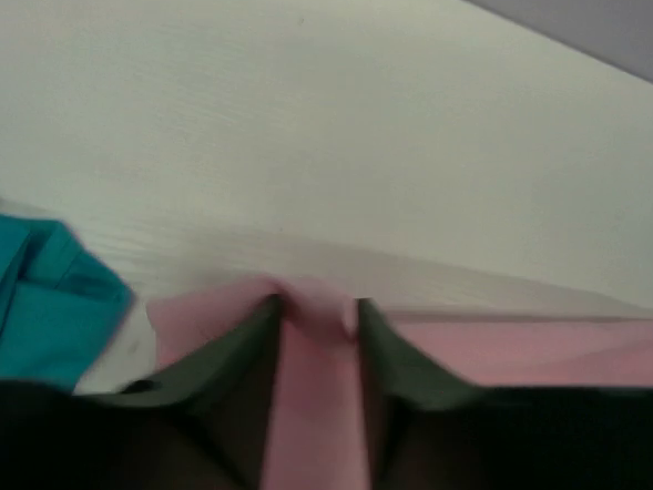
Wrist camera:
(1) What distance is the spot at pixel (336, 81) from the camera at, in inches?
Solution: 9.8 inches
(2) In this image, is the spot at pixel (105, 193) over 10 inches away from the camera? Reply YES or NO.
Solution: NO
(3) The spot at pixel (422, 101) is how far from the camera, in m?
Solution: 0.264 meters
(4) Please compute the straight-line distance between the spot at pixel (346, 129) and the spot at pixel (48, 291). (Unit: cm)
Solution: 16.7 centimeters
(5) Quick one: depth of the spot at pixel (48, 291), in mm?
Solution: 184 millimeters
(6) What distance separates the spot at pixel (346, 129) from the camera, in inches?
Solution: 9.8 inches
